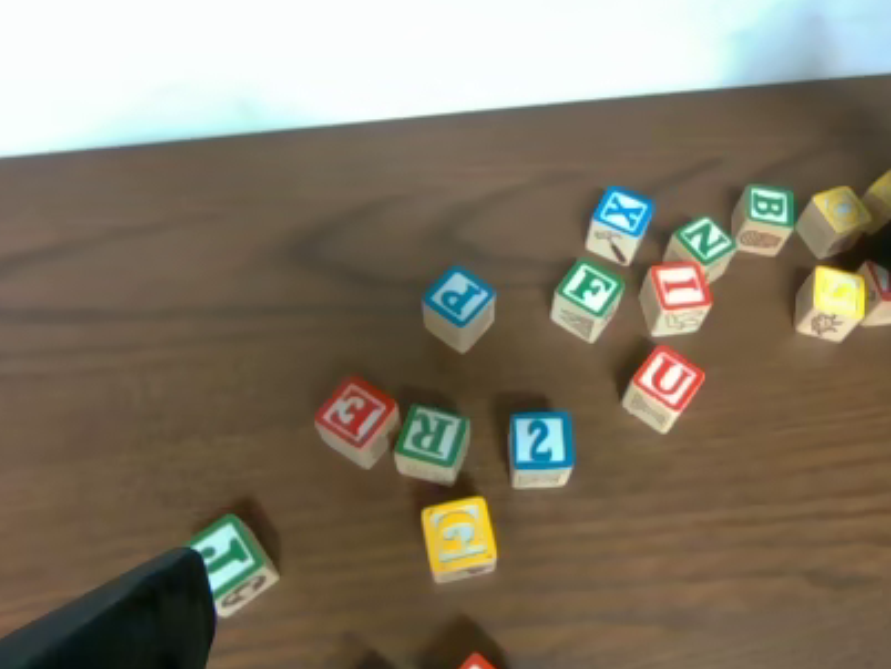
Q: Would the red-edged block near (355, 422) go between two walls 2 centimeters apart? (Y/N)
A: N
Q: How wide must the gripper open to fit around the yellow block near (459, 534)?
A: Approximately 3.0 centimeters.
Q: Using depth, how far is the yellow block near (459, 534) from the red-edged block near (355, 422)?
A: I get 7.5 centimeters.
